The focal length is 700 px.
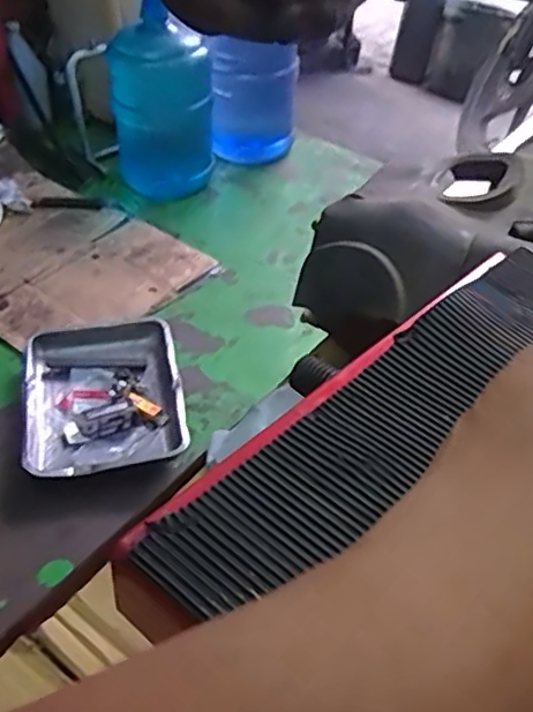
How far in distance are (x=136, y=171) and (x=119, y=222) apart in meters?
0.198

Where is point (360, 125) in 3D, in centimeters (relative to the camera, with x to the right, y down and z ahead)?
(34.0, -83.4, 264.1)

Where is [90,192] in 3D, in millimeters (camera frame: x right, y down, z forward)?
(-487, -449, 1967)

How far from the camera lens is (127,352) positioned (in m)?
1.448

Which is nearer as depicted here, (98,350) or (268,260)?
(98,350)

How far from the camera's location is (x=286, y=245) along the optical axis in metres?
1.816

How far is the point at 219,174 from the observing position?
2029 millimetres

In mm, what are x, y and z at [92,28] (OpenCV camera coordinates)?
(-471, -880, 1963)

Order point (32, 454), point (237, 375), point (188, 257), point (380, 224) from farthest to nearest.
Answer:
point (188, 257)
point (237, 375)
point (32, 454)
point (380, 224)

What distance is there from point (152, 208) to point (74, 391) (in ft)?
2.630

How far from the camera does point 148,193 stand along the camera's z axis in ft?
6.524

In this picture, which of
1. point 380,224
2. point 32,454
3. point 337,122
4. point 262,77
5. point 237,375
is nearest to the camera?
point 380,224

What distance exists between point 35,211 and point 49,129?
1.111 feet

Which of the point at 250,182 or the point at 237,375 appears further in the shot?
the point at 250,182

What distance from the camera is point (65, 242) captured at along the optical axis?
1777 millimetres

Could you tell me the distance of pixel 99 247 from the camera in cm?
176.6

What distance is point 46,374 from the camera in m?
1.403

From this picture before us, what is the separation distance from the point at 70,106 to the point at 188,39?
0.446m

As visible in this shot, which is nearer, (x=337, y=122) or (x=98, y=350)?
(x=98, y=350)

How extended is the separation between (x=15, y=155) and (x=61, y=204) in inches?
9.54

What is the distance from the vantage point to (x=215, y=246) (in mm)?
1842

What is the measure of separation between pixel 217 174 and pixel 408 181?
162.9cm

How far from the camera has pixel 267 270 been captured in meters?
1.757
